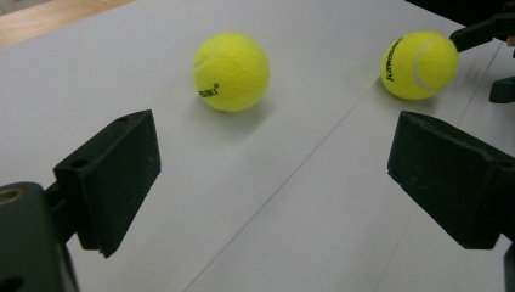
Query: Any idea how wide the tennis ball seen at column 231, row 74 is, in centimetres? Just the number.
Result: 6.1
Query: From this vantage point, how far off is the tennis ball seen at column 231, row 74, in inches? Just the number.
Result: 7.8
